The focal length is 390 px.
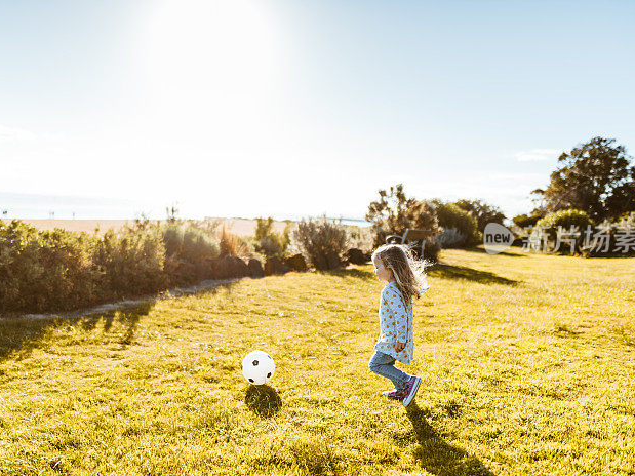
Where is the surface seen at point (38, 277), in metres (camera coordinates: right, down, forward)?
(-5.57, 0.79, 7.60)

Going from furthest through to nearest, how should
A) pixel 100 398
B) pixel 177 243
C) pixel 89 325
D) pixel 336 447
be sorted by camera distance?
pixel 177 243 → pixel 89 325 → pixel 100 398 → pixel 336 447

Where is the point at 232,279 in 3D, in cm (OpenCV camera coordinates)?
(-278, 136, 1266)

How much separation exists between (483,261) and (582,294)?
948 centimetres

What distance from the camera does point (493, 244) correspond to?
3105cm

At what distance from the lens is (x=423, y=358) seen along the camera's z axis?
5962 mm

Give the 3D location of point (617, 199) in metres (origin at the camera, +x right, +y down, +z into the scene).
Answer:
(32.76, -4.19, 44.70)

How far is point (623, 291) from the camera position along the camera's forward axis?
10.8 m

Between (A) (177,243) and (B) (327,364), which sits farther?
(A) (177,243)

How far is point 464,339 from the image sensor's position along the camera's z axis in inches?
277

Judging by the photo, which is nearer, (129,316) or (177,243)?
(129,316)

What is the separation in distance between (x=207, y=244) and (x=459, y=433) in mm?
10516

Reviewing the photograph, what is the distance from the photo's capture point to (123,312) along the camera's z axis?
804cm

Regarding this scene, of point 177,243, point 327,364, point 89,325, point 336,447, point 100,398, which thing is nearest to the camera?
point 336,447

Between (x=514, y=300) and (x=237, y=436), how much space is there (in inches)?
340

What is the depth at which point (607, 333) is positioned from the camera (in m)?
7.13

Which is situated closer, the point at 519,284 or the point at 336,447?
the point at 336,447

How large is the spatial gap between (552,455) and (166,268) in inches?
380

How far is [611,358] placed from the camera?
19.4 feet

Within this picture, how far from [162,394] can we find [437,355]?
3983 mm

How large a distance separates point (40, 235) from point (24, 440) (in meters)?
6.42

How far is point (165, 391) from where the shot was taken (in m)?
4.64

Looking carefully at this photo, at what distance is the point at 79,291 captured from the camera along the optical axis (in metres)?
8.29
